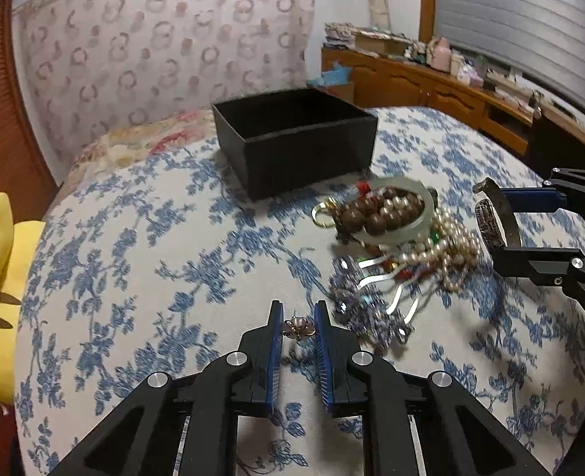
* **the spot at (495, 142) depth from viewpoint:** 38 inches.
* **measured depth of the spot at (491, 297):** 6 inches.
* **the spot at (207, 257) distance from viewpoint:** 7 inches.
